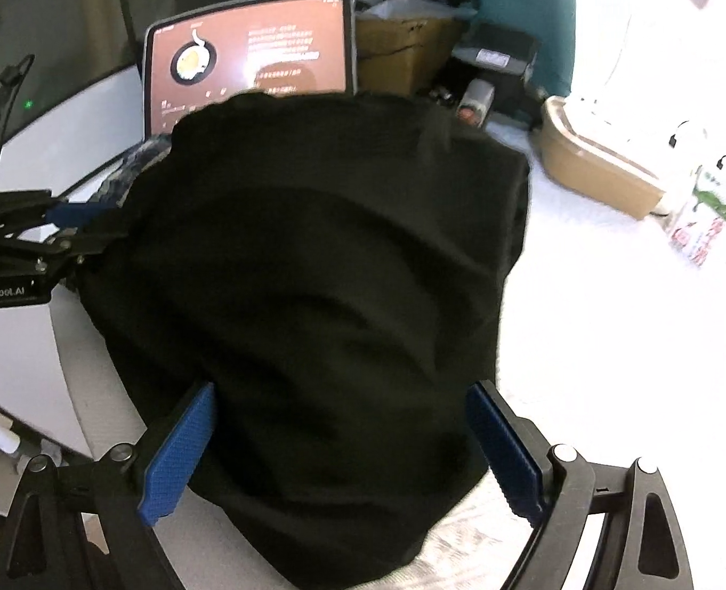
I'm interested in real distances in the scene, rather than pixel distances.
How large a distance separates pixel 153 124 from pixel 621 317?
48.6cm

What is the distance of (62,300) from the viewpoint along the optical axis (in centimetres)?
19.3

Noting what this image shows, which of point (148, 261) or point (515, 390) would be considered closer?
point (148, 261)

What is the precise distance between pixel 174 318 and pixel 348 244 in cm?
7.7

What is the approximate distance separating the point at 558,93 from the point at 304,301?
1.387ft

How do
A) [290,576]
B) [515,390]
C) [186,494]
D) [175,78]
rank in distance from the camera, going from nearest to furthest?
[290,576], [186,494], [515,390], [175,78]

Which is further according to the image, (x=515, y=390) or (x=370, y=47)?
(x=370, y=47)

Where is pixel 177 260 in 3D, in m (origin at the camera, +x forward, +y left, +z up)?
(0.122, 0.077, 0.015)

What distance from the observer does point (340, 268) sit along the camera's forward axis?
0.358 feet

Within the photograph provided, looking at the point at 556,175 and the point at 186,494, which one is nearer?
the point at 186,494

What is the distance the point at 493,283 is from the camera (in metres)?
0.130

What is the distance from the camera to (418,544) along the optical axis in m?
0.098

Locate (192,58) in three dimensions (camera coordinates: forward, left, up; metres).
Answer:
(0.258, 0.185, 0.264)

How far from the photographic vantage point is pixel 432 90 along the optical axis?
0.338 metres

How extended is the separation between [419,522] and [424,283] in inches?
3.52

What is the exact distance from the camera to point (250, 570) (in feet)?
0.332

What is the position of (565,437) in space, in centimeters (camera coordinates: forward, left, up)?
(14.0, -10.9, -7.5)

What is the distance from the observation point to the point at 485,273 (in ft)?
0.420

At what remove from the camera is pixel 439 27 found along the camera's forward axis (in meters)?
0.288

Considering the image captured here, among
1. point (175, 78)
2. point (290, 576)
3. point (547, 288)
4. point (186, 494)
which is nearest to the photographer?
point (290, 576)

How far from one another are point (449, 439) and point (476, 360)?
38 millimetres

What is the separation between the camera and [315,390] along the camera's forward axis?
97mm

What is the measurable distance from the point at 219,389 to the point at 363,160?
104 mm
